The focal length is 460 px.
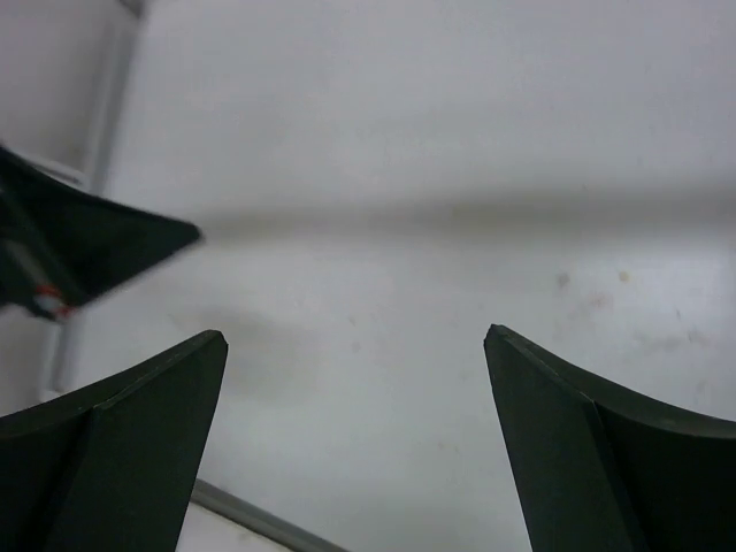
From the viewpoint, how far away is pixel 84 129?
0.70 meters

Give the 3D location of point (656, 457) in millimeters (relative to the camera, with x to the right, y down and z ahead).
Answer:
(38, 24, 60)

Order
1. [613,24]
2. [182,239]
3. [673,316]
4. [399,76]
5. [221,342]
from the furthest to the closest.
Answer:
1. [399,76]
2. [613,24]
3. [673,316]
4. [182,239]
5. [221,342]

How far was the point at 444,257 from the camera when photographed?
0.40m

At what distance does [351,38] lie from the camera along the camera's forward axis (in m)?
0.49

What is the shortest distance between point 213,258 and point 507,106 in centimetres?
35.4

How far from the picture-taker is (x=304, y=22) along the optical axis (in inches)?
20.67

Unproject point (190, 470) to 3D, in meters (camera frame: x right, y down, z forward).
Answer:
(-0.048, 0.051, 0.120)

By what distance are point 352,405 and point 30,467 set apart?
1.194ft

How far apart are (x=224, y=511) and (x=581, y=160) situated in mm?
471

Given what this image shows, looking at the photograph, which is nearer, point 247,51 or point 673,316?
point 673,316

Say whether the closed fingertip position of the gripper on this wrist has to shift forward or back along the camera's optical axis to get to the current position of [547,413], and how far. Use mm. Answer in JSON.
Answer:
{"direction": "back", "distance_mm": 51}

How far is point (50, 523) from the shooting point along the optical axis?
0.07 m

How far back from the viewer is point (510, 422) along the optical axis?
12.5 cm

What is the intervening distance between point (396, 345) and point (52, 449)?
1.136 ft

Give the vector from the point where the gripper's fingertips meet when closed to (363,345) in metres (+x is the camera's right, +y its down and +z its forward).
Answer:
(-0.001, 0.042, 0.271)

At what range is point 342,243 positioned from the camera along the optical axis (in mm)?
449

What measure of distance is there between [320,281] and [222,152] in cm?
22.5

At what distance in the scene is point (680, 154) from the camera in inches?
13.02

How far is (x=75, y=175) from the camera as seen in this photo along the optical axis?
67.9cm

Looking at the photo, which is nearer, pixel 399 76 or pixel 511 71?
pixel 511 71

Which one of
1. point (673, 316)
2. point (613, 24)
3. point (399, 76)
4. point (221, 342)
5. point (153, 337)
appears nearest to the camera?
point (221, 342)

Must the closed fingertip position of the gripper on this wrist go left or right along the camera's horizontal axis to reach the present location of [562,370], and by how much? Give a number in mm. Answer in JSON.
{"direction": "right", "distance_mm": 48}

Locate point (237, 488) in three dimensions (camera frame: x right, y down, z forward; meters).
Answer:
(-0.135, 0.213, 0.460)

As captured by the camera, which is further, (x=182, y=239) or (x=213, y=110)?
(x=213, y=110)

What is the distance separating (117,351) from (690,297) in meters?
0.62

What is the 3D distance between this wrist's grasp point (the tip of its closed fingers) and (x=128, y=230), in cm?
16.9
